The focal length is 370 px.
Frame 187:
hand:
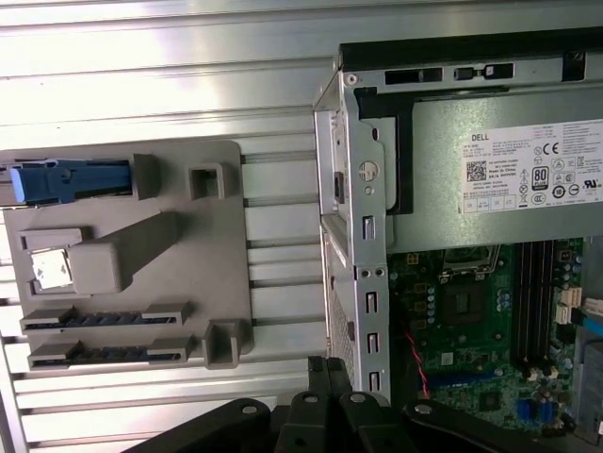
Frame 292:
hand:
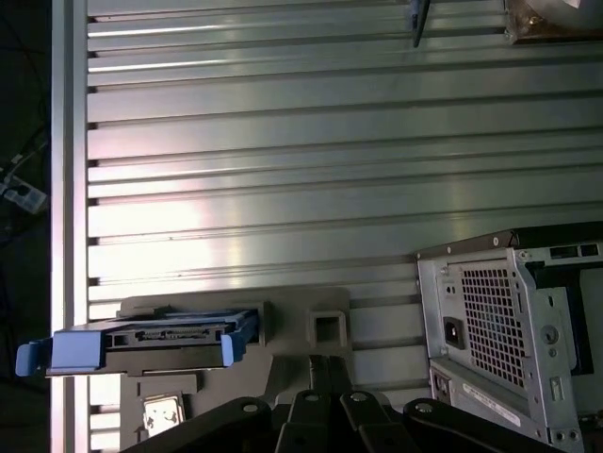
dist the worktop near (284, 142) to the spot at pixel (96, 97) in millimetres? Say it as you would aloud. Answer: Two hundred one millimetres
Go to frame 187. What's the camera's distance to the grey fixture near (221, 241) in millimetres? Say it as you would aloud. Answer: Three hundred forty-nine millimetres
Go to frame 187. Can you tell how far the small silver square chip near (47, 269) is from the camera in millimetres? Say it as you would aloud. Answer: Three hundred thirty-three millimetres
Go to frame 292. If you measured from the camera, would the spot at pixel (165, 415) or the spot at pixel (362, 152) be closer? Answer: The spot at pixel (165, 415)
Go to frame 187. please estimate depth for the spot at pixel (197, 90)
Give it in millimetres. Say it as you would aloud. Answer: Three hundred twenty-six millimetres
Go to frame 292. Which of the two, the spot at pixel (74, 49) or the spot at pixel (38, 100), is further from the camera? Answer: The spot at pixel (38, 100)
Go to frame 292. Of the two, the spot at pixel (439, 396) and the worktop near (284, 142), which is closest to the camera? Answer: The spot at pixel (439, 396)
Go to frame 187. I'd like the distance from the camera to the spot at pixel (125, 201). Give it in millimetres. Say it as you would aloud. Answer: Three hundred thirty-six millimetres
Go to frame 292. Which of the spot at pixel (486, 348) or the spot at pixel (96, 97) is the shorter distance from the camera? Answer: The spot at pixel (486, 348)
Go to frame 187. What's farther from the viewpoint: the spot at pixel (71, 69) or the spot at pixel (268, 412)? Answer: The spot at pixel (71, 69)
